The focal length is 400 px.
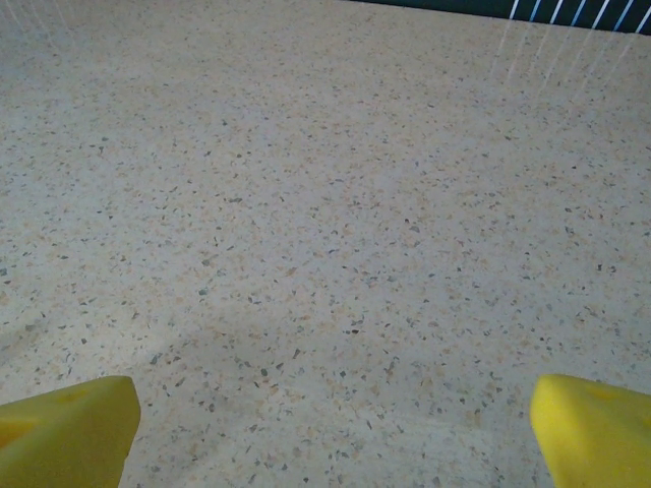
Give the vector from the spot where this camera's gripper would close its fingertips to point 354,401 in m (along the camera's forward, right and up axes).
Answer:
(0.067, 0.010, -0.027)

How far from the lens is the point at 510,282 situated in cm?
19.6

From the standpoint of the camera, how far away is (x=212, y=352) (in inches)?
6.79

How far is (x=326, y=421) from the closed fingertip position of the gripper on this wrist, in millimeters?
71

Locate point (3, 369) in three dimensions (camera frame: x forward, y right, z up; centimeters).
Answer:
(16.7, -13.7, -5.1)

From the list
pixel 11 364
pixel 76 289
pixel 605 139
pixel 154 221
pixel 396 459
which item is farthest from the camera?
pixel 605 139

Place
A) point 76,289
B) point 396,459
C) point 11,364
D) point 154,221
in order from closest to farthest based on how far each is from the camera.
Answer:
1. point 396,459
2. point 11,364
3. point 76,289
4. point 154,221

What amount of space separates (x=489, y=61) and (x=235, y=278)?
27.7 centimetres

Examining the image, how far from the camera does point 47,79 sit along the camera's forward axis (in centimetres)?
30.3

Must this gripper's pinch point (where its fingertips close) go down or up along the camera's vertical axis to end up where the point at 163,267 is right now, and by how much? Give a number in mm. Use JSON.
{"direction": "up", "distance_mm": 25}

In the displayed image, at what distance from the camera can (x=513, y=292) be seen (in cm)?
19.2

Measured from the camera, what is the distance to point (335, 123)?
271 millimetres

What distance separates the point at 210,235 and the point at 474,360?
143 millimetres

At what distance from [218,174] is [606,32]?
372 millimetres

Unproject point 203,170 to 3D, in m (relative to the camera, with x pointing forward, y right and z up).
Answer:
(0.243, -0.075, 0.048)

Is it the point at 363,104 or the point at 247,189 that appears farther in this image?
the point at 363,104

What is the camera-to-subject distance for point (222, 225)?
0.709 feet

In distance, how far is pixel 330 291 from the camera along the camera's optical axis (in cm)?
19.2

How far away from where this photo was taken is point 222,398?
6.33 inches

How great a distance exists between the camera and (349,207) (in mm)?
225

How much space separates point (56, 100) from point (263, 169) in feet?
0.576

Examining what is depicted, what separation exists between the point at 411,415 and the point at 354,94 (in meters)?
0.227

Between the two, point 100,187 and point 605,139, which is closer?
point 100,187

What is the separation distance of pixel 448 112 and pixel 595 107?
0.360 ft

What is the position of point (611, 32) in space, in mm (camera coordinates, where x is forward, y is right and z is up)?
(357, 258, 196)

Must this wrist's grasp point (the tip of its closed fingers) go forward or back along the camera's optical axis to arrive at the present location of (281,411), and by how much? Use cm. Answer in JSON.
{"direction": "forward", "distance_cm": 6.5}

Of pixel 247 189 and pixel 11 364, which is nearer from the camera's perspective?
pixel 11 364
